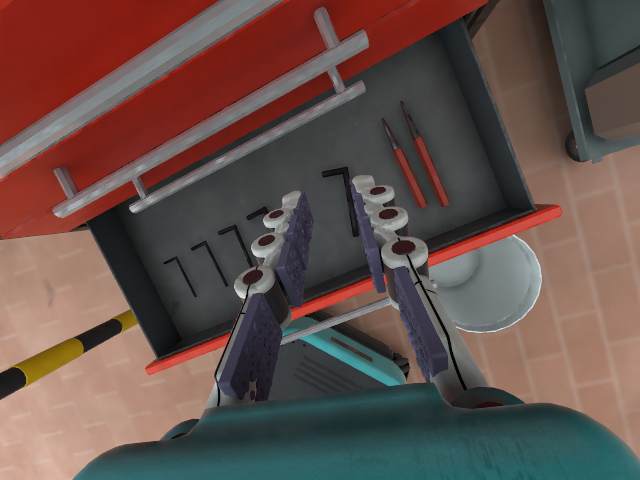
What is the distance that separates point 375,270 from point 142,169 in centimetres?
22.3

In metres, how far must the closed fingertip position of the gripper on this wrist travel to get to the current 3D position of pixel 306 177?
0.29

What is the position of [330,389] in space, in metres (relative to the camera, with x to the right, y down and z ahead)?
(0.031, 0.438, 0.809)

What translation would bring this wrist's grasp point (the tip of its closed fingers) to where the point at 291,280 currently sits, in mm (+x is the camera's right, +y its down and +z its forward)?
(-17, 28, -42)

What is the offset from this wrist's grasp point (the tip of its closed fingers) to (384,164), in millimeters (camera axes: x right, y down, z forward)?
(89, -98, 258)

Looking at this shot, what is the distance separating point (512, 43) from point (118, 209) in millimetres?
1123

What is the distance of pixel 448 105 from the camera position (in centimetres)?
38.4

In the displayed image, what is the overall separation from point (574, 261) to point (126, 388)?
1789mm

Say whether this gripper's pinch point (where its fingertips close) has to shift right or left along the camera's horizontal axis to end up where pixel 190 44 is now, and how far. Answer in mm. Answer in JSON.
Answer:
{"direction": "left", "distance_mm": 66}

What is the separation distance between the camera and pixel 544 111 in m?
0.84

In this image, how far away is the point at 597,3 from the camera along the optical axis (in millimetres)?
627

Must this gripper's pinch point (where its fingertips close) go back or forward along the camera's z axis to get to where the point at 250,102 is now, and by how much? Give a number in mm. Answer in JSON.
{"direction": "forward", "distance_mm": 59}

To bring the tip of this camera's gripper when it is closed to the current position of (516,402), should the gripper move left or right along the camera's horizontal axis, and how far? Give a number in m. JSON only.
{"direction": "right", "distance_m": 0.028}

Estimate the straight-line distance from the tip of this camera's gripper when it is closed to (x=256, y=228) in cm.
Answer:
31.9

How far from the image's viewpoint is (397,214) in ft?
0.36

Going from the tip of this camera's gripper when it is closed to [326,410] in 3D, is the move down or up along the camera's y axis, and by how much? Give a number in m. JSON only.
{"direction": "down", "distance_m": 0.041}

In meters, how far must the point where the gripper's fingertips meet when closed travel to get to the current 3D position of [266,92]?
0.12

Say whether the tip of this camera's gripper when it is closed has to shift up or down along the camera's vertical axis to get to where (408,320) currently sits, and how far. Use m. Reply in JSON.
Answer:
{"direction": "down", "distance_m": 0.036}

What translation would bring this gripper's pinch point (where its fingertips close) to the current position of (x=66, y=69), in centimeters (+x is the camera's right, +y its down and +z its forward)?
(-14.8, -8.3, 0.6)

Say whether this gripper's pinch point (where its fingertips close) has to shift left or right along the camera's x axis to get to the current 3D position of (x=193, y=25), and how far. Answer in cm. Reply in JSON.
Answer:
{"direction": "left", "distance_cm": 6.3}
